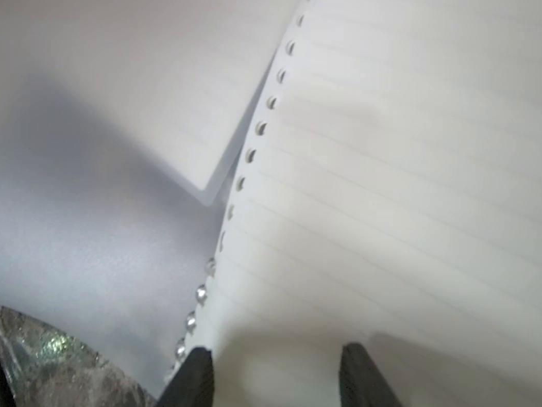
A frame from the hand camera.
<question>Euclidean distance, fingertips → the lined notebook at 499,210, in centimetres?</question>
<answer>7.0</answer>
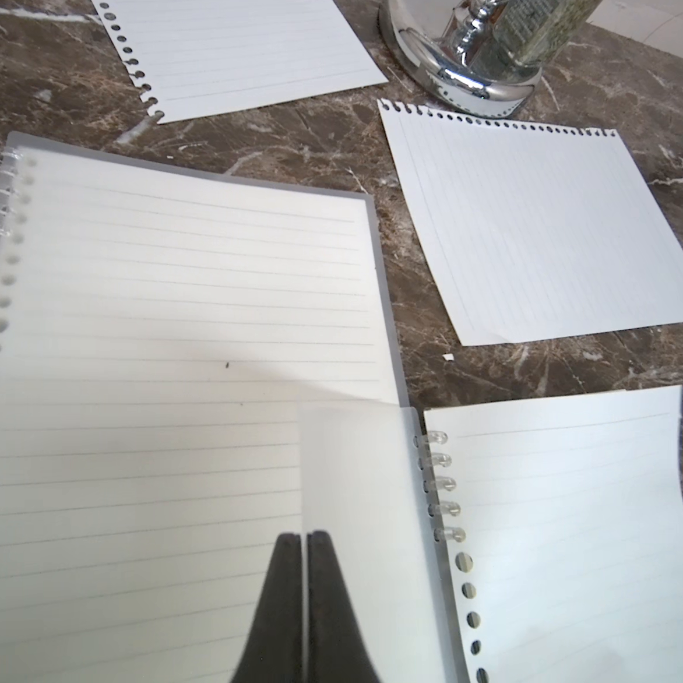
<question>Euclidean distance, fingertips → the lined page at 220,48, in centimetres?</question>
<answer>28.2</answer>
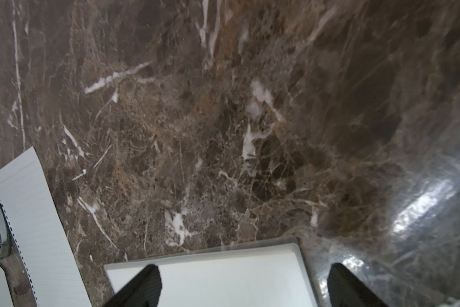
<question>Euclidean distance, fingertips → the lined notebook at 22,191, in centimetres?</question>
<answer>35.6</answer>
